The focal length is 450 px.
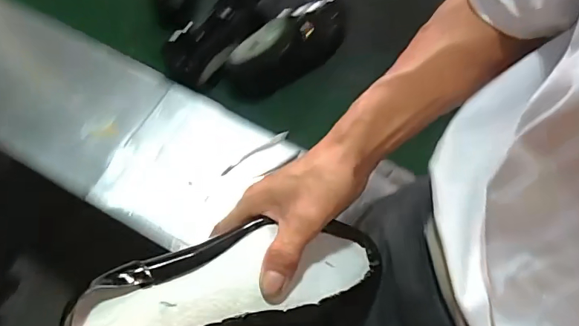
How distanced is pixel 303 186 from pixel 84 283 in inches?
46.71

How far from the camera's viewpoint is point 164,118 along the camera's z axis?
70.5 cm

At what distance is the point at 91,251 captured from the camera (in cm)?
131.4

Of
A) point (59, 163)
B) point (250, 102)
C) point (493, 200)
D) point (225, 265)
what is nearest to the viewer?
point (493, 200)

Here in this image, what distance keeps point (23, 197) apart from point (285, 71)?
837 millimetres

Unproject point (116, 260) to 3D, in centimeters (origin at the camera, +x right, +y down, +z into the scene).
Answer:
(-53.7, 29.9, 136.7)

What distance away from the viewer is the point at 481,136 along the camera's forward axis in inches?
14.76

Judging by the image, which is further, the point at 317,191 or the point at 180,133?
the point at 180,133

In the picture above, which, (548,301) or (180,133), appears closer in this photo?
(548,301)

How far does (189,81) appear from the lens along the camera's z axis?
0.735 meters

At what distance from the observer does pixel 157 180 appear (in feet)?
2.145

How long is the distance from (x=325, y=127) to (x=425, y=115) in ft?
1.030

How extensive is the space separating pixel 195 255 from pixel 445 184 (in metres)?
0.214

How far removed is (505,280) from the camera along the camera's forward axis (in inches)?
12.81

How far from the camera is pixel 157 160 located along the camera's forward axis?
0.675 meters

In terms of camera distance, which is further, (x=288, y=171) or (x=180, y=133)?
(x=180, y=133)

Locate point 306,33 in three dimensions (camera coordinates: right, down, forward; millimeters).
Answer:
(26, -220, 751)

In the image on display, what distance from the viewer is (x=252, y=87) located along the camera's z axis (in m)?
0.758

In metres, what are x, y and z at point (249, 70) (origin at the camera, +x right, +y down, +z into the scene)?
(-0.070, -0.157, 0.753)

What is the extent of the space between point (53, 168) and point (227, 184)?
0.263 meters

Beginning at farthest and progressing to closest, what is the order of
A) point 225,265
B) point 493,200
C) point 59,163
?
point 59,163 → point 225,265 → point 493,200

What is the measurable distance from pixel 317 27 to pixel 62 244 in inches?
38.11

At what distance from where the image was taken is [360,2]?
0.845m
